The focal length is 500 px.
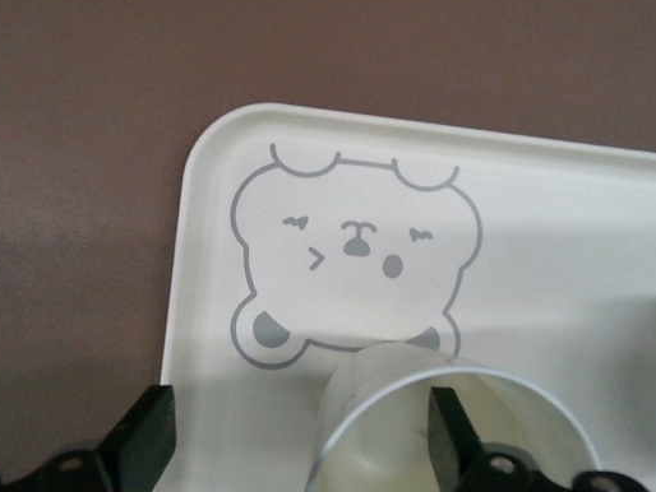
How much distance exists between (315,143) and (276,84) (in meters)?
0.030

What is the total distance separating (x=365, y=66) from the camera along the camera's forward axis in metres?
0.206

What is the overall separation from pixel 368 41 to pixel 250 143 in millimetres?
67

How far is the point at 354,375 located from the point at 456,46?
144mm

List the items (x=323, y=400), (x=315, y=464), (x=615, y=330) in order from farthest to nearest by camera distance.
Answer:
1. (x=615, y=330)
2. (x=323, y=400)
3. (x=315, y=464)

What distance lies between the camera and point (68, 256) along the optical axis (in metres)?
0.198

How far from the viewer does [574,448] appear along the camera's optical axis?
0.147 m

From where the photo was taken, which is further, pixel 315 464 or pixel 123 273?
pixel 123 273

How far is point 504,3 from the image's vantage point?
0.211 m

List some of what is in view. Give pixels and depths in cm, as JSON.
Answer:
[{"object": "tray", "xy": [585, 195], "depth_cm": 21.0}]

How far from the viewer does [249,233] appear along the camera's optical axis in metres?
0.200

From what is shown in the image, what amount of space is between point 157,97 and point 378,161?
0.094 meters

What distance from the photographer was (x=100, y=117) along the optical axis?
19.9cm

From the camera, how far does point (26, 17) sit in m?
0.197

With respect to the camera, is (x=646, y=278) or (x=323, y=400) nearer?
(x=323, y=400)

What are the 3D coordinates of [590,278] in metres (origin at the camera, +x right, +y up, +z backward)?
(0.112, -0.014, -0.210)

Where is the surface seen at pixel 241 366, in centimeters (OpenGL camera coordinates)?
(-3.5, -4.8, -20.0)

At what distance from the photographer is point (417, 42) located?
0.682 feet
